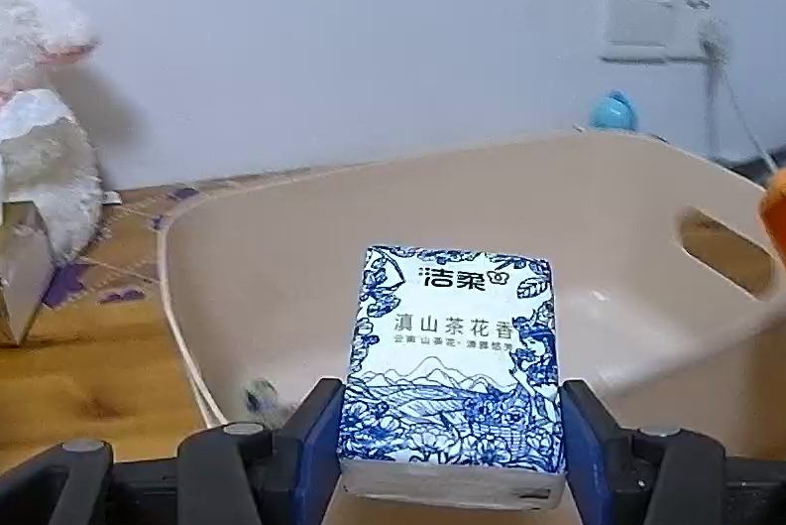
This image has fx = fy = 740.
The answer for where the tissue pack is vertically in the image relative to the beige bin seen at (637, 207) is down.
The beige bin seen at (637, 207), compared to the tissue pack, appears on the right side in the image.
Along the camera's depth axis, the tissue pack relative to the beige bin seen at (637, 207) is closer.
